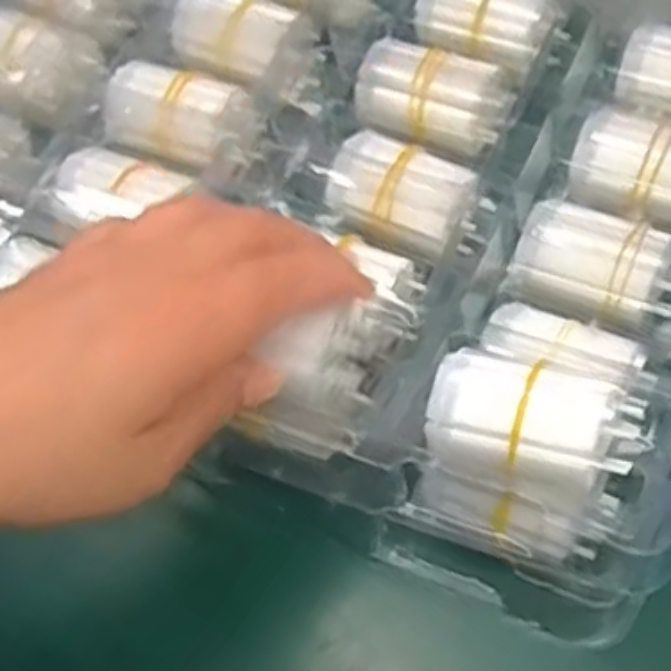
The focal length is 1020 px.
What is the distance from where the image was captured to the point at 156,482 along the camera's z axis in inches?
11.64

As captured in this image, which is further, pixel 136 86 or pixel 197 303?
pixel 136 86

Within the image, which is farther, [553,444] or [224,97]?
[224,97]

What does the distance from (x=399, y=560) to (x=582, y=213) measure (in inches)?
6.02

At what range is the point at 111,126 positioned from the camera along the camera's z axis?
1.585 feet

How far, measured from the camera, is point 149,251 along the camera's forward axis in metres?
0.310

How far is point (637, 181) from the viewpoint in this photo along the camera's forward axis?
1.370ft

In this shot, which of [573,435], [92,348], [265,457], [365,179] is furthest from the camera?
[365,179]

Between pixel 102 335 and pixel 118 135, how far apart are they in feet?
0.741

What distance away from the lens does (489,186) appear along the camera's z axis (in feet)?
1.405

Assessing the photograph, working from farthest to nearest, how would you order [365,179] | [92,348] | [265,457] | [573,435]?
[365,179] > [265,457] > [573,435] > [92,348]

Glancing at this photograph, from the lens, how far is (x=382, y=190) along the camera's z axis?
16.88 inches

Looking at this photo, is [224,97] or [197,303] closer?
[197,303]

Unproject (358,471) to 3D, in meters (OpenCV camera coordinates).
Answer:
(0.009, 0.050, 0.369)

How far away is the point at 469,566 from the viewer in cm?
35.9

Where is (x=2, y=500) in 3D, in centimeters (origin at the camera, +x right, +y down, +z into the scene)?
(-8.9, 4.5, 27.6)

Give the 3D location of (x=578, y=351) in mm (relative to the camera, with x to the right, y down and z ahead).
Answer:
(88, 7, 368)

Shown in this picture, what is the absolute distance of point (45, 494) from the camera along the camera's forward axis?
0.278 meters

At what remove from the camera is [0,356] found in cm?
27.7

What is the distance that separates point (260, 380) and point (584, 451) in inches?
4.13

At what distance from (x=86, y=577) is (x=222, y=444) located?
0.246 ft

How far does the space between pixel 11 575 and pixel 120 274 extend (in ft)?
0.498

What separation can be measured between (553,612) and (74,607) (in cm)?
18.6
